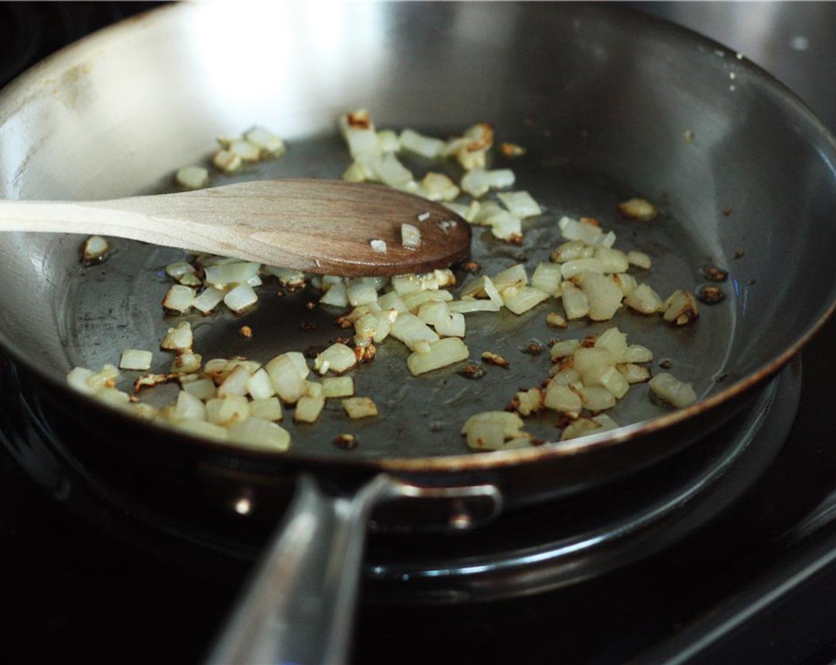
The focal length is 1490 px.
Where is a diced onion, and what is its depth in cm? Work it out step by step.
Pixel: (437, 355)
Opposite edges: (406, 366), (465, 346)
Size in pixels = √((465 − 406)² + (366 − 346)²) = 62 px
Actual size ≈ 1.8 cm
Depth = focal length × actual size / size in pixels = 1490 × 1.8 / 62 = 43.3 cm
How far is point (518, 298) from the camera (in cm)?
45.0
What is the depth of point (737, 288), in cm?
45.8
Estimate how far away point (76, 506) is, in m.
0.38
